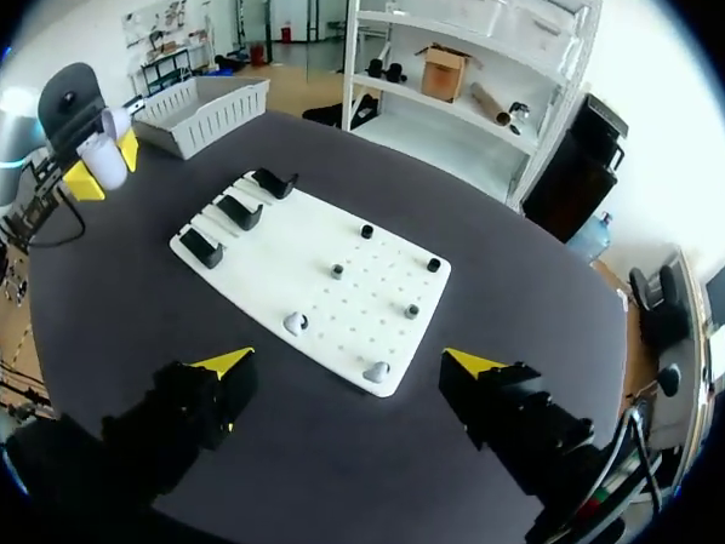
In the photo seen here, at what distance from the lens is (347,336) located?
22.1 centimetres

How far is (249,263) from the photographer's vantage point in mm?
246

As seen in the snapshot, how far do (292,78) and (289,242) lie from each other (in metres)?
3.473

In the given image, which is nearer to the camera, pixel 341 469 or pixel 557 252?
pixel 341 469

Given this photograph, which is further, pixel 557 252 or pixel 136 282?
pixel 557 252

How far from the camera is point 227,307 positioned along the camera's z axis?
0.225 m

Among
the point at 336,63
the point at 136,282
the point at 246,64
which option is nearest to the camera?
the point at 136,282

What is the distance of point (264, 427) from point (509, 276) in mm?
312

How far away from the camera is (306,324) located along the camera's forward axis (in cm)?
21.5

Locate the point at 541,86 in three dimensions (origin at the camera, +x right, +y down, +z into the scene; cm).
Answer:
(109.4, -110.1, 94.2)

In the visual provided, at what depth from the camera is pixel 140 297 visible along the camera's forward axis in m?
0.211

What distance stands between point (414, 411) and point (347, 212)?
22.4 cm

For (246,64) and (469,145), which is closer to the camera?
(469,145)

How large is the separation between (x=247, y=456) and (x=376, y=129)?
1810mm

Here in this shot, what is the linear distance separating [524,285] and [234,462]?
0.368m

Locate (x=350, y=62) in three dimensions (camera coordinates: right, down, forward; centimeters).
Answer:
(-5.5, -118.2, 108.7)

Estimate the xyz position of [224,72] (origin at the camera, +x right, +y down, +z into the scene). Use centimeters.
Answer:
(-207.1, -303.1, 256.5)

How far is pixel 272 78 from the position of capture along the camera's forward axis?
254.1 centimetres

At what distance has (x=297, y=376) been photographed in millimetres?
202

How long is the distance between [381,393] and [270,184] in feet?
0.857

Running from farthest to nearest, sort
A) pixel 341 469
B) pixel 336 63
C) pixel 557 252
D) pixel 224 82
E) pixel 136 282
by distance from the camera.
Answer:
pixel 336 63, pixel 224 82, pixel 557 252, pixel 136 282, pixel 341 469

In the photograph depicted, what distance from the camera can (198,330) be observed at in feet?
0.682

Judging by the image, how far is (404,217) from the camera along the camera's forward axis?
31.1cm
